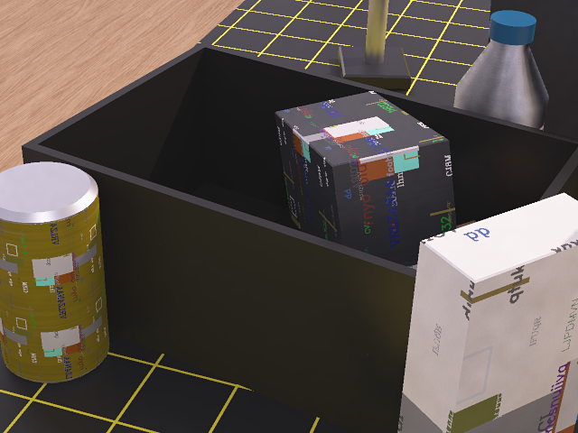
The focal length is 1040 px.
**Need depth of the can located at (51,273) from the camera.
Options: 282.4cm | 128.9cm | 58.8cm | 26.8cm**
58.8cm

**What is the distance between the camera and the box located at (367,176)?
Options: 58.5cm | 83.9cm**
58.5cm

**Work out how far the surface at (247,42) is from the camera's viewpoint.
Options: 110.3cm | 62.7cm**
110.3cm

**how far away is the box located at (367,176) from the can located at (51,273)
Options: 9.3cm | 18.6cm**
18.6cm

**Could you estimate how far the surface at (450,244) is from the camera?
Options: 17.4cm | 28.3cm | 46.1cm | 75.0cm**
46.1cm

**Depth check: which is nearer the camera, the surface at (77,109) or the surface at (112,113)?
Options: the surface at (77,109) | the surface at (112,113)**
the surface at (112,113)

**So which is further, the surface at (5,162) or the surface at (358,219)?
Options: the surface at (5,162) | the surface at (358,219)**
the surface at (5,162)

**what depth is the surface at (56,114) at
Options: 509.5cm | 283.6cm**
283.6cm

